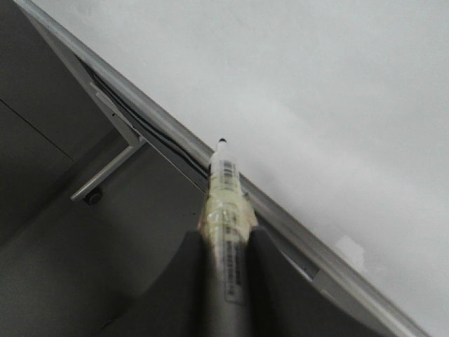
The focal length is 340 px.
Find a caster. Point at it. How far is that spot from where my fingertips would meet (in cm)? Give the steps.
Where the fingertips would meet: at (229, 254), depth ≈ 11.7 cm
Caster: at (94, 196), depth ≈ 122.0 cm
Forward = object depth - fingertip depth = 122.0 - 11.7 = 110.3 cm
Right of the fingertips ≈ -47.1 cm
Down from the fingertips ≈ 9.2 cm
Distance = √(forward² + right² + down²) = √(110.3² + (-47.1)² + 9.2²) = 120.3 cm
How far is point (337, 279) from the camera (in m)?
0.259
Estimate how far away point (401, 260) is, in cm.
22.5
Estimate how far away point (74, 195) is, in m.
1.180
